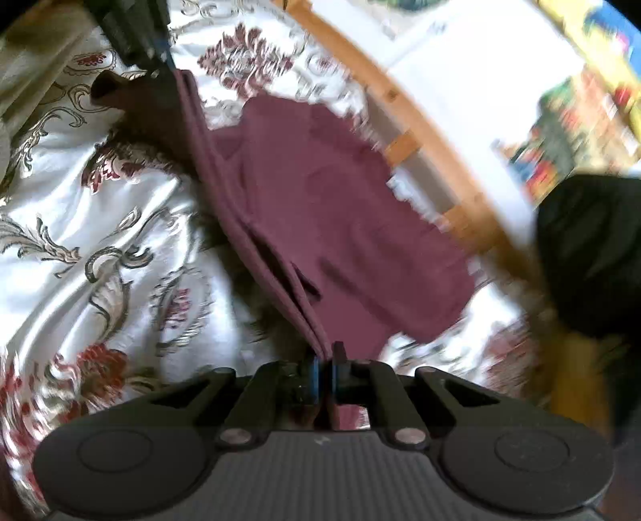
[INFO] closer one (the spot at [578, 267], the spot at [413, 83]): spot at [578, 267]
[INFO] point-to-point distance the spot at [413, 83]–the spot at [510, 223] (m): 0.394
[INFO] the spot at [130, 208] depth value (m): 0.177
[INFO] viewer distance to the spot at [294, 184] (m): 0.346
